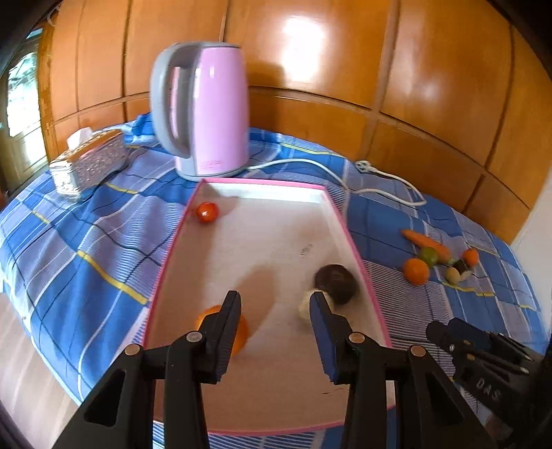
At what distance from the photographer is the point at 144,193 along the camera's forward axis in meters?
0.311

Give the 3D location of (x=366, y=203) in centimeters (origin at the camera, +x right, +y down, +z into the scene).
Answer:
(16.0, -6.5, 33.9)

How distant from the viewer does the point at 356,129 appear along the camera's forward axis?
432 mm

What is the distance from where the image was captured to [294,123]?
0.460 metres

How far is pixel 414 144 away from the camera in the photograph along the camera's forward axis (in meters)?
0.405

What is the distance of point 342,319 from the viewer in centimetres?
9.0

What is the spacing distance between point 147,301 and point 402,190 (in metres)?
0.516

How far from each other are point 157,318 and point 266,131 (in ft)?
1.522

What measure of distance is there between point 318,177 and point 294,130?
18.7 cm

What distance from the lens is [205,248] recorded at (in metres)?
0.231

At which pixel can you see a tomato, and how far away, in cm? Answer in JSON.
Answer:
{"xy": [207, 211], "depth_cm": 24.6}

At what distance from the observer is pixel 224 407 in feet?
0.383

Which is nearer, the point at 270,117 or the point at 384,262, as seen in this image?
the point at 384,262

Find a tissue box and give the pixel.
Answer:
[89,162]

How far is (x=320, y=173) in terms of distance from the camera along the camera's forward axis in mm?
424

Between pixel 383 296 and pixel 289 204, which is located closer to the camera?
pixel 383 296

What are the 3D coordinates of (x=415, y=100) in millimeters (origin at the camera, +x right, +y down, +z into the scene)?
(333, -331, 334)

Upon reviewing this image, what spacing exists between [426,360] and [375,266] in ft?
0.692

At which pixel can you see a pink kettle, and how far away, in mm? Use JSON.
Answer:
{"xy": [203, 111], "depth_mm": 264}

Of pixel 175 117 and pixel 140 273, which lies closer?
pixel 140 273

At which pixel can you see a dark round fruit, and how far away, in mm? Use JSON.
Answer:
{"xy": [336, 282], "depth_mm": 192}
